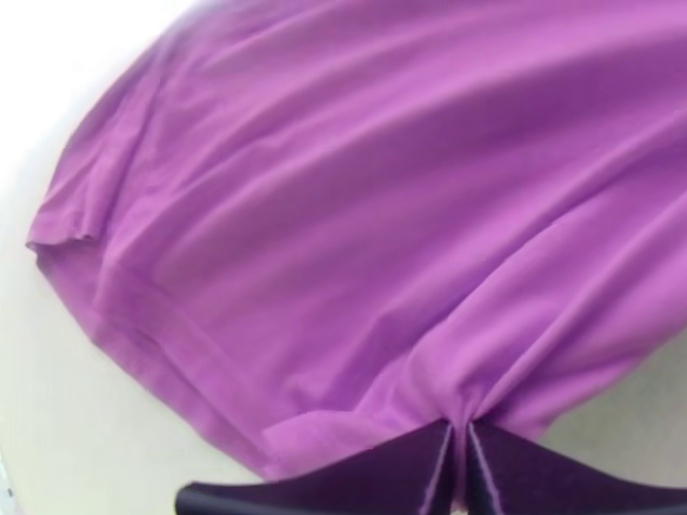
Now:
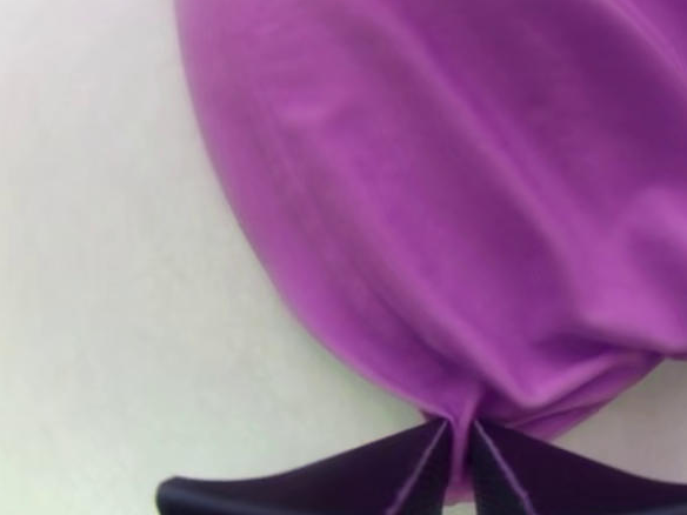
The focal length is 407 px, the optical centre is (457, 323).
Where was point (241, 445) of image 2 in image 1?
out of view
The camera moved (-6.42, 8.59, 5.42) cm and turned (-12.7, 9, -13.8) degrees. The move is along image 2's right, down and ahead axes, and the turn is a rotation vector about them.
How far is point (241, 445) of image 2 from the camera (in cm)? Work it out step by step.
Match in image 1: out of view, so can't triangulate
Depth by eye ≈ 11.1 cm
